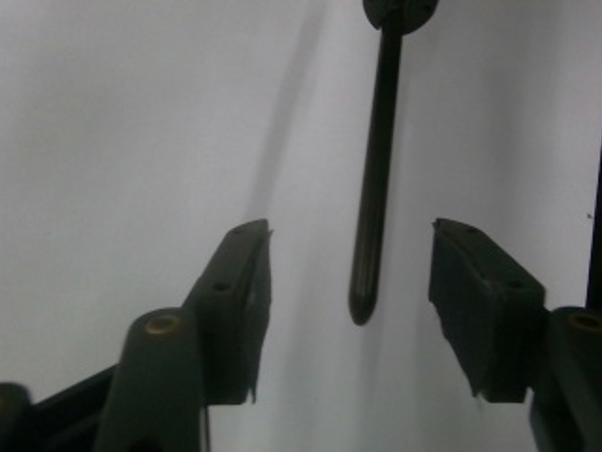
how far the thin black rod at (379,170) from point (557,373) 6.8 centimeters.
Is point (234,208) or is point (557,373) the farther one from the camera? Point (234,208).
What depth does the camera see the thin black rod at (379,170) at? 11.6 centimeters.
